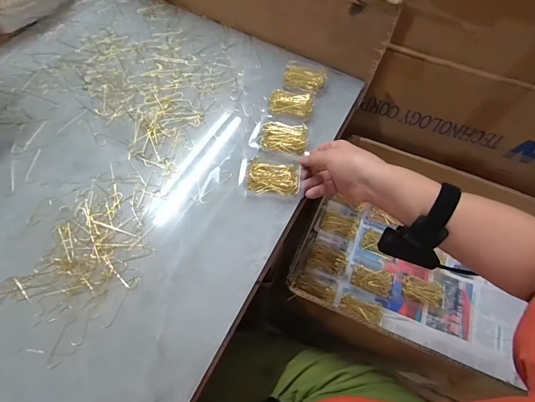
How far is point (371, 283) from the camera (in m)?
0.588
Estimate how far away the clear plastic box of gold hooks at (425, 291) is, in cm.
57.5
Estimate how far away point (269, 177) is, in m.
0.445
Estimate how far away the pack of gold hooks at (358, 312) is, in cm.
56.9
